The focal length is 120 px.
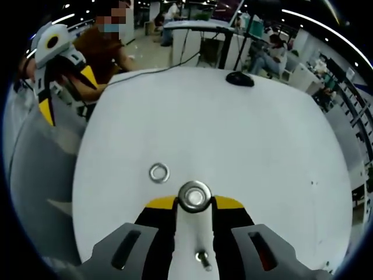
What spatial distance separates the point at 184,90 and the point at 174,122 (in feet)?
0.404

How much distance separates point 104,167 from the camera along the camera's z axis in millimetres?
197

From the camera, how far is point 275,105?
13.67 inches

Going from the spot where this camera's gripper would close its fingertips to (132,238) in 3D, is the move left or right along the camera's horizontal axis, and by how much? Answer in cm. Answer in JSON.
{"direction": "left", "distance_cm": 3.5}

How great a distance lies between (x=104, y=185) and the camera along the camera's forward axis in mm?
180

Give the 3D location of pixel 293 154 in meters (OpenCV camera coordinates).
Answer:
(0.277, 0.032, 0.248)

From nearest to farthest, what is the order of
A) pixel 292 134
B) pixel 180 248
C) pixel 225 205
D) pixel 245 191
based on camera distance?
1. pixel 225 205
2. pixel 180 248
3. pixel 245 191
4. pixel 292 134

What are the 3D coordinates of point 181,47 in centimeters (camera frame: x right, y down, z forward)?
(-14.1, -149.4, 152.1)

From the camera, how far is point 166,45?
2.578m

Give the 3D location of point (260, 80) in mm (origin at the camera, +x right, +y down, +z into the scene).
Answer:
(307, -271, 429)

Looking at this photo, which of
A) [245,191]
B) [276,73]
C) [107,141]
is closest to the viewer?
[245,191]

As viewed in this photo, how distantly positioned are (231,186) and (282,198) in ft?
0.426

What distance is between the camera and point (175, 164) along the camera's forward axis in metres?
0.216

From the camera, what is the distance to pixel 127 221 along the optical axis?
0.507ft

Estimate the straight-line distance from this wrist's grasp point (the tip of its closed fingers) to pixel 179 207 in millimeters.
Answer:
70

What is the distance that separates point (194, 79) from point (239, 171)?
1.011 ft

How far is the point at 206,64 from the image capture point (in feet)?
6.065

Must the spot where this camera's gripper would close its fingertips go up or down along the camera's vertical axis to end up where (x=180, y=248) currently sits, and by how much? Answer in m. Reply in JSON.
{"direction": "down", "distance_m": 0.104}

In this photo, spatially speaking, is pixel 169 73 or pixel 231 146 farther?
pixel 169 73

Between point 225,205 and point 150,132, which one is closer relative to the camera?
point 225,205

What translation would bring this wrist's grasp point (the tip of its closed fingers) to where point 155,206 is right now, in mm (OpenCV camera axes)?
(-30, -14, -44)

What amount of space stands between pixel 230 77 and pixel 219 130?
228 mm

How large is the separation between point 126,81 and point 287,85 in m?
0.788

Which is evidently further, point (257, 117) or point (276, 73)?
point (276, 73)

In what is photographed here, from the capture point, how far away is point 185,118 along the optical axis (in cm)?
27.2

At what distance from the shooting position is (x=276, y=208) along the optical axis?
7.03 inches

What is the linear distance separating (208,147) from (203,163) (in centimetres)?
3.6
